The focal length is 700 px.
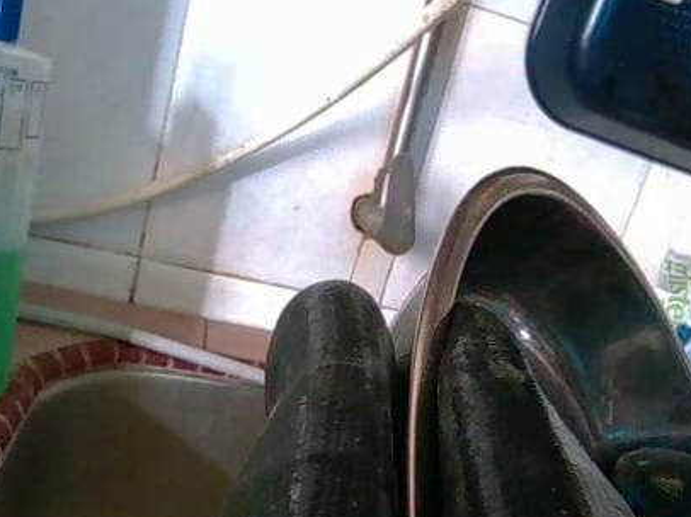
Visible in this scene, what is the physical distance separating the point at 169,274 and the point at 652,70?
1.251ft

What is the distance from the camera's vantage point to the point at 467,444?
0.216 ft

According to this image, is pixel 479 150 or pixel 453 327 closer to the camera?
pixel 453 327

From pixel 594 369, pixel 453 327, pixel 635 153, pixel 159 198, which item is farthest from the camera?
pixel 635 153

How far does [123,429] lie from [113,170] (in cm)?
18.0

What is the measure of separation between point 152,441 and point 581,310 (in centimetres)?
32.7

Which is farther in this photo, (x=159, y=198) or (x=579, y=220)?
(x=159, y=198)

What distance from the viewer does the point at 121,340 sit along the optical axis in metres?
0.448

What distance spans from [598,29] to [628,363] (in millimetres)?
345

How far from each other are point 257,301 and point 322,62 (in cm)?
18.5

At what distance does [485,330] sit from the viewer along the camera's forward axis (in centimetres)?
8.2

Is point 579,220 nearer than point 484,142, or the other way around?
point 579,220

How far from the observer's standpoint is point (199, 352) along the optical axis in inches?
17.82

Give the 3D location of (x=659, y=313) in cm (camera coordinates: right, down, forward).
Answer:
(9.5, 1.7, 20.4)

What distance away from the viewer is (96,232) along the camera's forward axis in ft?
1.623

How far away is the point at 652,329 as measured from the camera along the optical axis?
204 mm

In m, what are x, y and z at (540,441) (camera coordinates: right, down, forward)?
(0.018, 0.017, 0.063)

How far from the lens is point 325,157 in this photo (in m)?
0.512

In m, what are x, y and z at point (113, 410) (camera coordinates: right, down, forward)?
(-0.145, 0.095, 0.423)

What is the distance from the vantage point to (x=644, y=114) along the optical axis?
0.511m

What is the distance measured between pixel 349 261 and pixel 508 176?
388 mm

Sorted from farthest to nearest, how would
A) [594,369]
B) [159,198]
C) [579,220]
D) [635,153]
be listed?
[635,153] > [159,198] > [594,369] > [579,220]

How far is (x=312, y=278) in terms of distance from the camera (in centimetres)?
53.6
